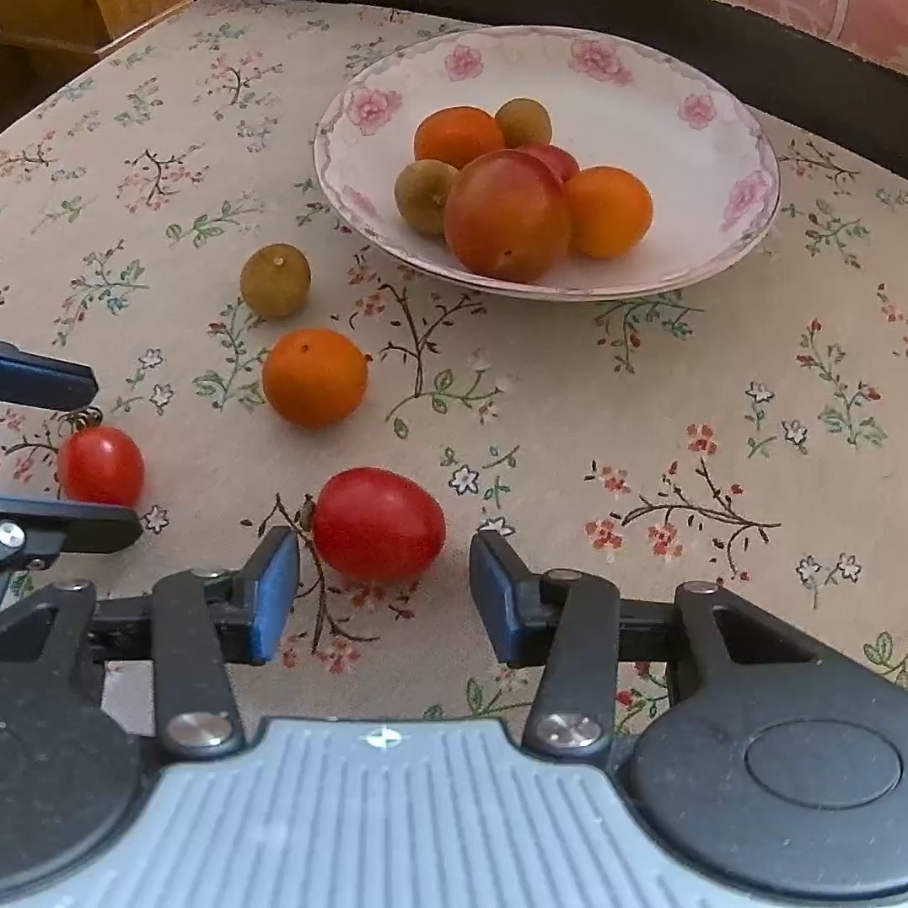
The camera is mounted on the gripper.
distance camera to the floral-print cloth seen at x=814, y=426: 0.171 meters
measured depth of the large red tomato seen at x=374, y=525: 0.139 meters
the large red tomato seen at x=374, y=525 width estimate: 0.031 meters
